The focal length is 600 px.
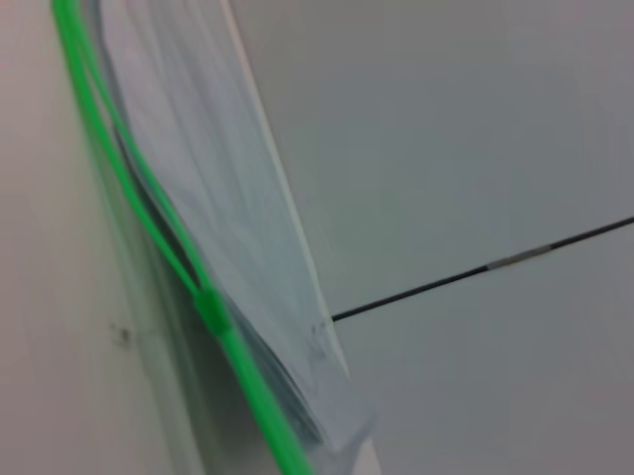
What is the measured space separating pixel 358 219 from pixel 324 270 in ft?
0.150

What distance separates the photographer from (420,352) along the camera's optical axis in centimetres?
42.7

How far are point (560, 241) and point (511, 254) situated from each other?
33mm

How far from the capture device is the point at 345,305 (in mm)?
439

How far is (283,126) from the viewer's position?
459mm

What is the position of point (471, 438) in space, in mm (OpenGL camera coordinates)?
(102, -138, -418)

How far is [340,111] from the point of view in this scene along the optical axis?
0.451 m

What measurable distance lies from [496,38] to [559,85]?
0.057m

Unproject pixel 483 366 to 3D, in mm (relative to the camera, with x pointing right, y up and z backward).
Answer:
(111, -89, -419)

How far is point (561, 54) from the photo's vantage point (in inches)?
16.68

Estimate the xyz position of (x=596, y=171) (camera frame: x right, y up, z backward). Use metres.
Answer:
(0.184, 0.045, -0.408)

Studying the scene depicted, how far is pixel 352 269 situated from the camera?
0.439 metres

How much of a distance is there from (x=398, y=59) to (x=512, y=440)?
0.929 ft

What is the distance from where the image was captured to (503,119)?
0.425 meters

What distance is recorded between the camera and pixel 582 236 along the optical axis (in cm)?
41.1

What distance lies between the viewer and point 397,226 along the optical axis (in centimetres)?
43.4

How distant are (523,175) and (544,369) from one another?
0.439ft

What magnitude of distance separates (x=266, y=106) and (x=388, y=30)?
0.354 ft
